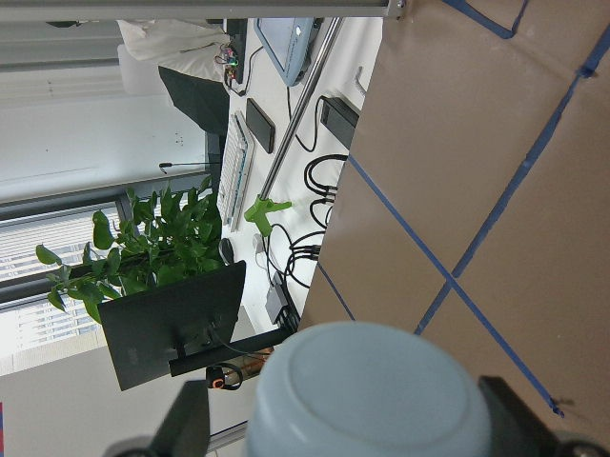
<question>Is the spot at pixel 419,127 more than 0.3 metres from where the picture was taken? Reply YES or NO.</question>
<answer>YES.</answer>
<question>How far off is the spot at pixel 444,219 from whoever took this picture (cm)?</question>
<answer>49.2 centimetres.</answer>
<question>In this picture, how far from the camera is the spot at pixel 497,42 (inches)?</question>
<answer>15.3 inches.</answer>
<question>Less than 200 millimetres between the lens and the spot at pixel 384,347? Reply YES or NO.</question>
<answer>YES.</answer>
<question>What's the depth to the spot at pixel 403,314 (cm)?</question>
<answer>60.3 centimetres.</answer>
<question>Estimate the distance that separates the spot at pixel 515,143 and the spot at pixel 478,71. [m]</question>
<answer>0.076 metres.</answer>
